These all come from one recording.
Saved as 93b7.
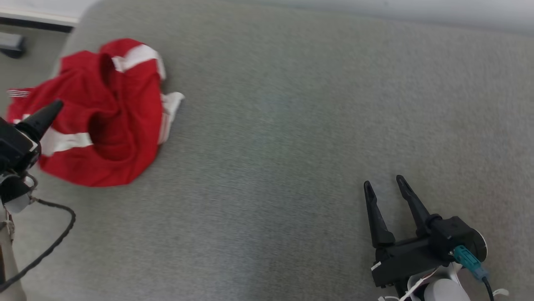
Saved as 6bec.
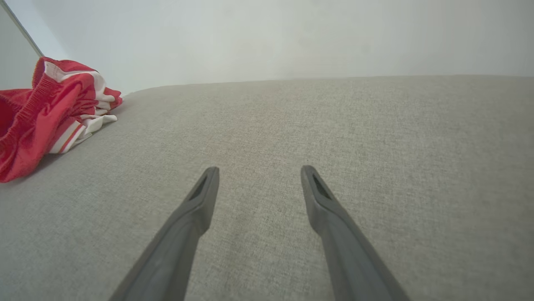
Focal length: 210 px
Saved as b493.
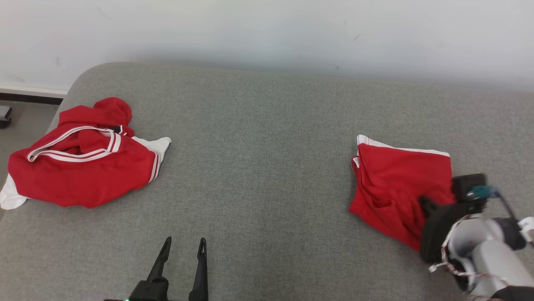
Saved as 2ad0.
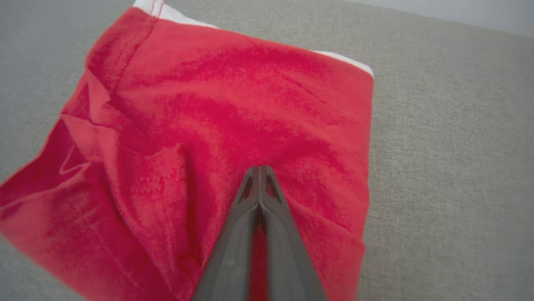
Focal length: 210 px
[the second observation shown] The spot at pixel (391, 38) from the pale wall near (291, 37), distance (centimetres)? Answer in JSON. {"answer_cm": 19.7}
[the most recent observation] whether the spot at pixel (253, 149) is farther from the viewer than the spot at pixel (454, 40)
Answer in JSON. {"answer": false}
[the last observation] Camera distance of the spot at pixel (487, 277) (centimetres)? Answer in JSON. {"answer_cm": 10.8}
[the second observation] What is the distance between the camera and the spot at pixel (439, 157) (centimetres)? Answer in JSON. {"answer_cm": 13.5}
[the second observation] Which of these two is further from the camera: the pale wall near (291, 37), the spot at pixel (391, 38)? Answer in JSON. {"answer": "pale wall near (291, 37)"}
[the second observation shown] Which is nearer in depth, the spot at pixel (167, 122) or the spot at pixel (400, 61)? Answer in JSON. {"answer": "spot at pixel (167, 122)"}
